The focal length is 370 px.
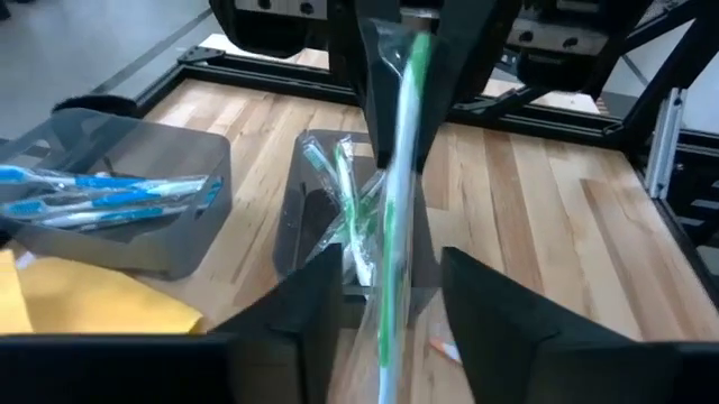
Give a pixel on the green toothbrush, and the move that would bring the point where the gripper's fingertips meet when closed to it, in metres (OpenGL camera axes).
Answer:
(396, 202), offset (0.001, 0.020, -0.011)

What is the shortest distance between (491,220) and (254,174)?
0.991 ft

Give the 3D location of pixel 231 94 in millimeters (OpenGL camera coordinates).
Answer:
(-211, 180, -590)

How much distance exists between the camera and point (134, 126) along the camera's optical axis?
39.4 centimetres

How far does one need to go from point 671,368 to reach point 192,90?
665 mm

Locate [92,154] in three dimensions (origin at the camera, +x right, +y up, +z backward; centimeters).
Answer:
(-32.3, 6.1, -43.1)

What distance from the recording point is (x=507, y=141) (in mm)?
570

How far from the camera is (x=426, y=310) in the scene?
0.35 m

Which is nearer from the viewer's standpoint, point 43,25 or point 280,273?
point 280,273

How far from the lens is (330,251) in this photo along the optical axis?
0.10m

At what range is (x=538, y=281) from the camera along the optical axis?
1.272 feet

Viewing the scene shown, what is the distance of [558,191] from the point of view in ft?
1.63

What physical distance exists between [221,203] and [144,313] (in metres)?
0.13

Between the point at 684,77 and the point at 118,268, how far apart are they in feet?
2.38

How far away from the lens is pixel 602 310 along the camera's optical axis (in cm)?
36.9

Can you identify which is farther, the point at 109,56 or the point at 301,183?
the point at 109,56

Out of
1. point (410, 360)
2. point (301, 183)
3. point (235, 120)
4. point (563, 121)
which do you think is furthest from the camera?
point (563, 121)

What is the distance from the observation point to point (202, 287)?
13.67 inches
